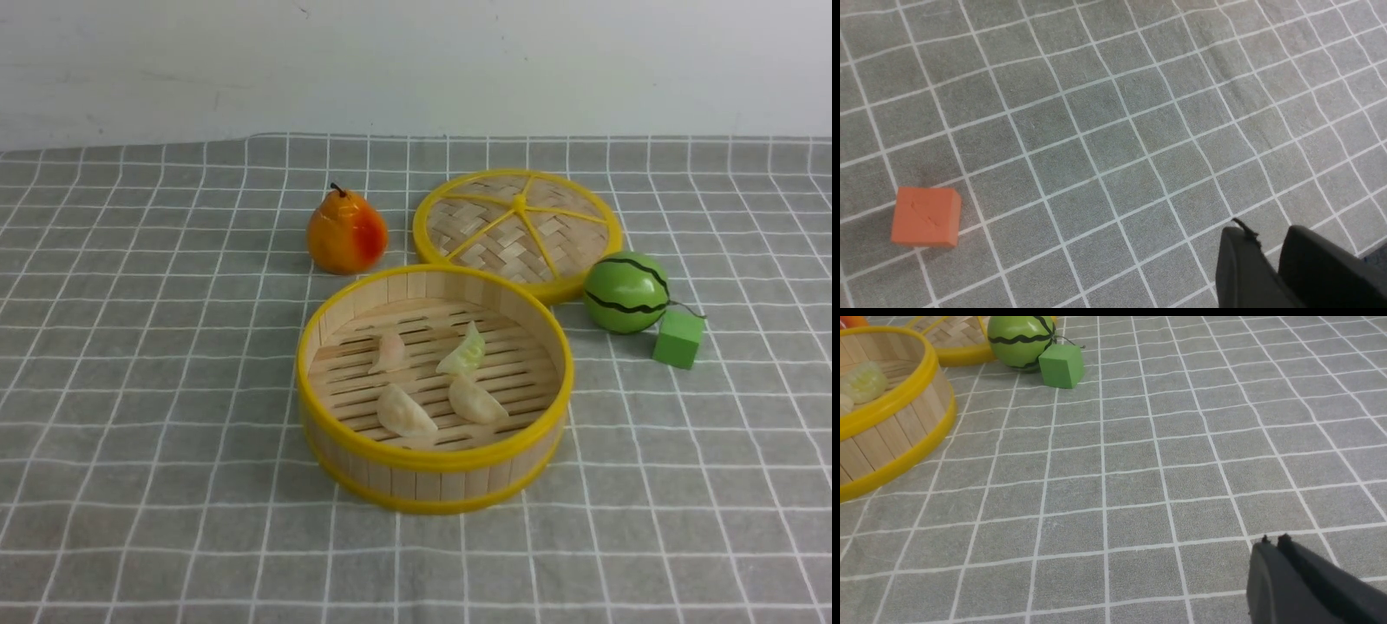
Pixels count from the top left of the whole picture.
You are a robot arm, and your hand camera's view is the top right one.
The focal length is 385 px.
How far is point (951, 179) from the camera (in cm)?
29.6
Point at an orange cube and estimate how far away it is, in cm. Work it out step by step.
Pixel: (925, 217)
Endpoints: (925, 246), (927, 188)
Size in the image = sqrt((927 - 925)^2 + (246 - 188)^2) = 58 px
Actual size ≈ 3.8 cm
Distance = focal length * actual size / size in the image = 385 * 3.8 / 58 = 25.2 cm
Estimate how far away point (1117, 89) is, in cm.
34.8
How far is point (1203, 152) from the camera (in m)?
0.351
